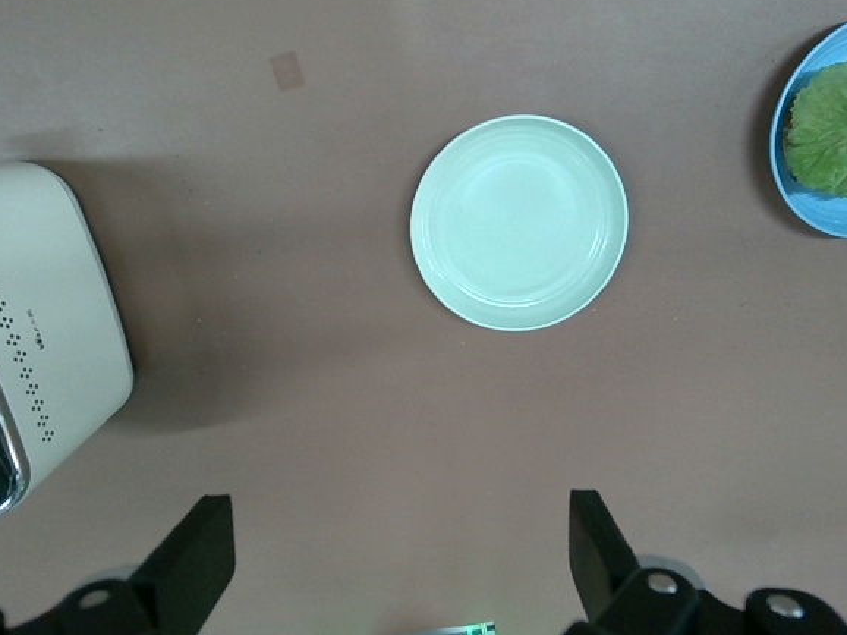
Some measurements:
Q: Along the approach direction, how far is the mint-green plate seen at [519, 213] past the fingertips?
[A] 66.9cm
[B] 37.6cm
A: B
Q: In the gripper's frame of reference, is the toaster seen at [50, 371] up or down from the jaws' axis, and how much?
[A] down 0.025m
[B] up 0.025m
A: A
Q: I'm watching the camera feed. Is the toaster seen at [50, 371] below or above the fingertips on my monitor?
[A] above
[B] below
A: A
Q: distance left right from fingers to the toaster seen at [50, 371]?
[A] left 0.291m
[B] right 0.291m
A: A
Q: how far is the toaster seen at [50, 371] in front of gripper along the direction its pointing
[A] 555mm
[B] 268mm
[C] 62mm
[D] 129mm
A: B
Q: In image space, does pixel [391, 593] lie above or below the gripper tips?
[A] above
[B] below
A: B
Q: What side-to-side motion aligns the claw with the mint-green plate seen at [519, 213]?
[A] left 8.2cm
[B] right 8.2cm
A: B
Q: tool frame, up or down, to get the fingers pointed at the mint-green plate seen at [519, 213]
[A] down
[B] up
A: B
